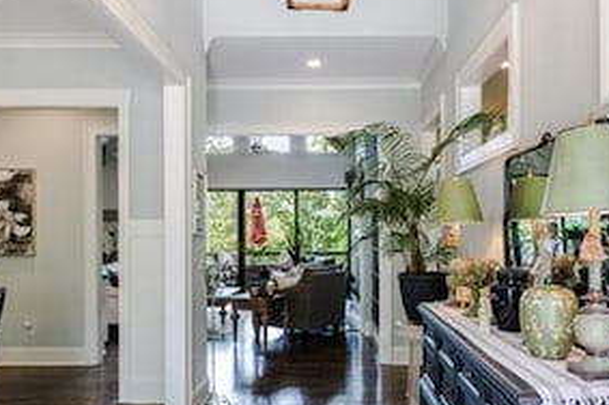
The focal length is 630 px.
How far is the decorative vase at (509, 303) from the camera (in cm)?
259.4
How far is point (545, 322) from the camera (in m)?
2.012
